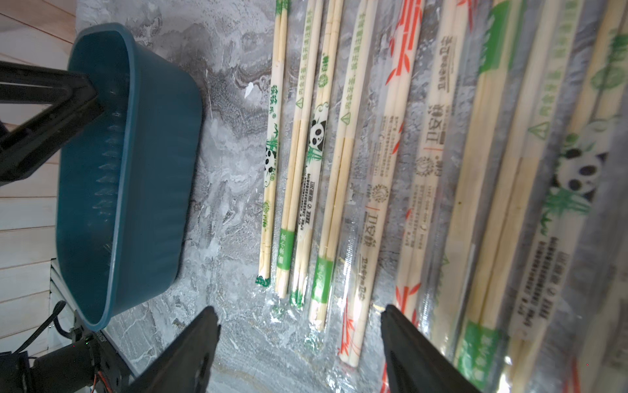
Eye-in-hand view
side-to-side offset of the shallow dark teal plastic tray at (x=127, y=161) from fingertips
A: 126 mm to the right B: 126 mm to the left
-> B: 126 mm to the left
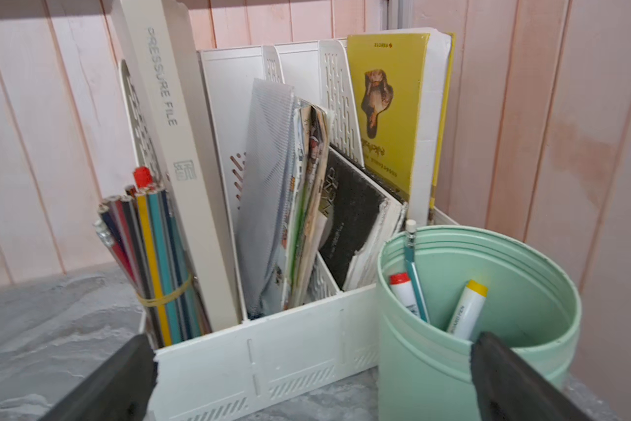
side-to-side offset of the white file organiser at (x=253, y=364) from fingertips
A: 53 mm to the right B: 53 mm to the left
-> B: 53 mm to the left
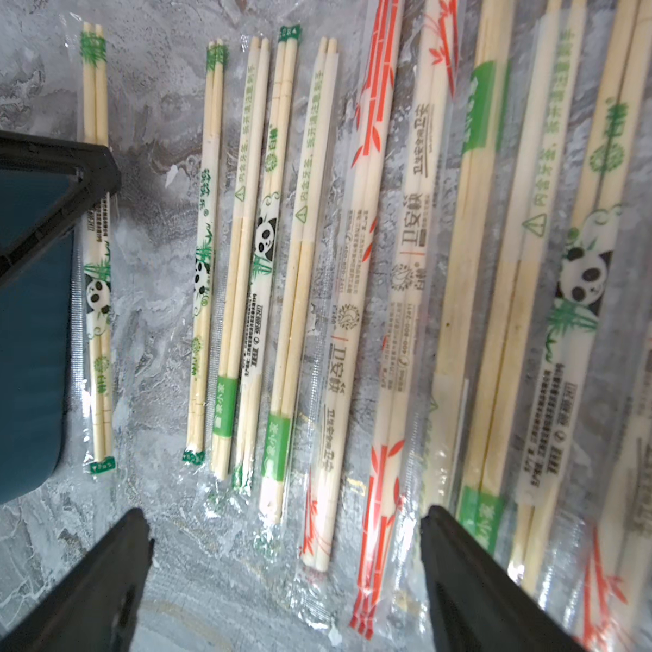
side-to-side offset of the panda at (x=582, y=275) from fingertips
A: 88 mm to the right B: 88 mm to the left
-> A: 88 mm to the right
